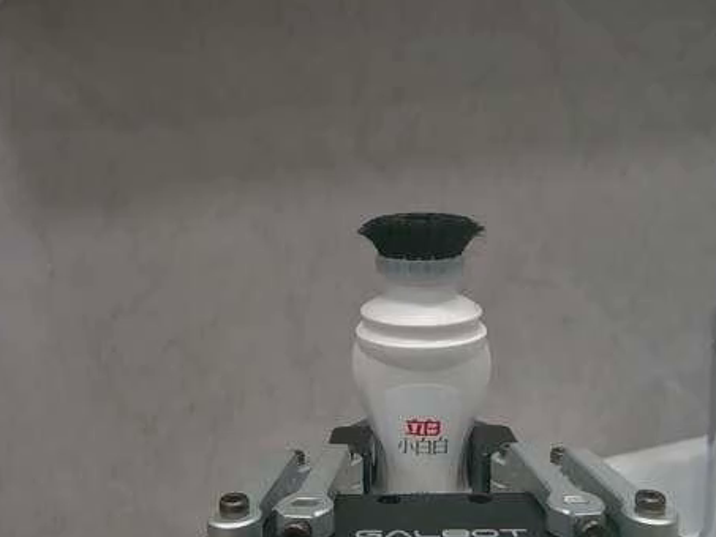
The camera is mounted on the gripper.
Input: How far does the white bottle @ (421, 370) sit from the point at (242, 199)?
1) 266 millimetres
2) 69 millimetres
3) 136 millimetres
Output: 1
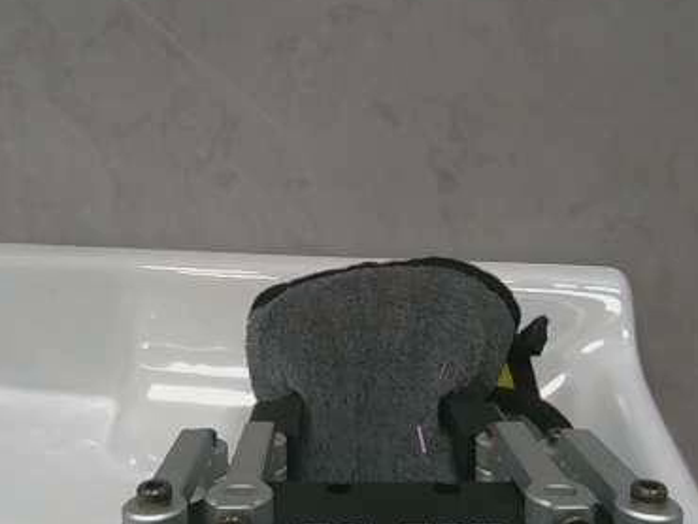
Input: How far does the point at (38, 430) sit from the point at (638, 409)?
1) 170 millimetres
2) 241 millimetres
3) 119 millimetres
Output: 2
